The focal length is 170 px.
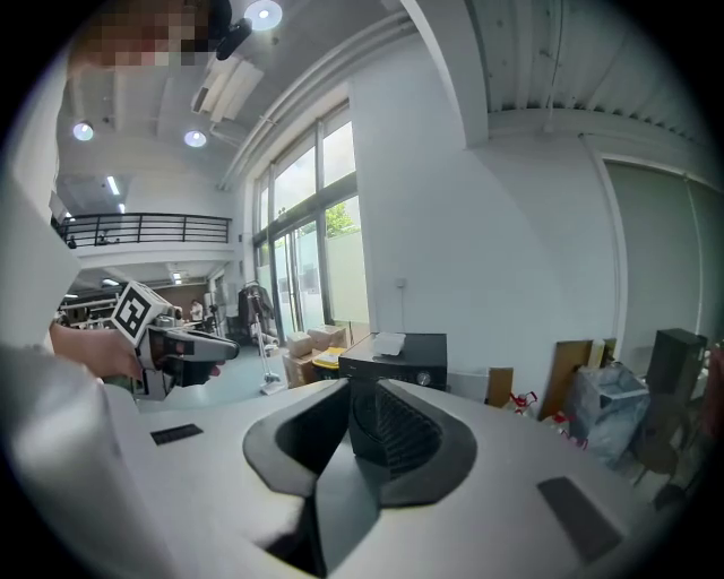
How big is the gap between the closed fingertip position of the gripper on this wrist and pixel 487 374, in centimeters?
144.0

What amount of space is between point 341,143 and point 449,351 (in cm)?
335.5

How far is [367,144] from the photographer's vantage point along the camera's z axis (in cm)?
163.3

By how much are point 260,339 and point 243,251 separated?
309.9 centimetres

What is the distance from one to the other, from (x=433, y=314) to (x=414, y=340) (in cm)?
47.8

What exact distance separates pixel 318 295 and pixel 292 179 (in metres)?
2.593

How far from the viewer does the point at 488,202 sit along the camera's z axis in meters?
1.117

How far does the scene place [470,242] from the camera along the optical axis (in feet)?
4.061

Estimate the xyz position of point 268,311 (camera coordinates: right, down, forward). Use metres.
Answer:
(-2.000, 0.408, 3.366)

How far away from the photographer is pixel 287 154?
3187 millimetres

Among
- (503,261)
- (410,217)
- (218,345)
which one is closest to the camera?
(218,345)

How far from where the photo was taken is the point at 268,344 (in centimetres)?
321.0

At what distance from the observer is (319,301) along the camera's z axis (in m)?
2.746

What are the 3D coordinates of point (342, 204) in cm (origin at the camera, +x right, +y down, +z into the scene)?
(-30.6, -131.5, 237.2)

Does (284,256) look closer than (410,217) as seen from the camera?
No

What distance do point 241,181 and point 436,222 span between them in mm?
5671

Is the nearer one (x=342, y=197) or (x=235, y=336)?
(x=342, y=197)

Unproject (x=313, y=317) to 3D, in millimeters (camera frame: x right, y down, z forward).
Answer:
(-840, 428, 2867)

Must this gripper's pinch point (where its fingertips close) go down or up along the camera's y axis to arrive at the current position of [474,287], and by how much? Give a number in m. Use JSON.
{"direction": "up", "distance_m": 0.091}

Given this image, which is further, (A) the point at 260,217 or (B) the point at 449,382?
(A) the point at 260,217

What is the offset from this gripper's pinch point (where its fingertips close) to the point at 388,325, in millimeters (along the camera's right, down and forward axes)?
(268, 278, 1593)

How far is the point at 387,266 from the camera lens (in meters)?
1.659

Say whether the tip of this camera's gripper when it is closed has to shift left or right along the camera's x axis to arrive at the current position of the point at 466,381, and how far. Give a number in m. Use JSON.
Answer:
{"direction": "right", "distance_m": 0.805}

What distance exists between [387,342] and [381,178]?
1623 millimetres

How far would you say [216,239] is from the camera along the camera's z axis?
12.877 ft

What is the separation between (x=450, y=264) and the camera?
52.83 inches

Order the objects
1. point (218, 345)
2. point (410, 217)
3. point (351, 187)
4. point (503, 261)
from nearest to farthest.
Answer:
point (218, 345), point (503, 261), point (410, 217), point (351, 187)
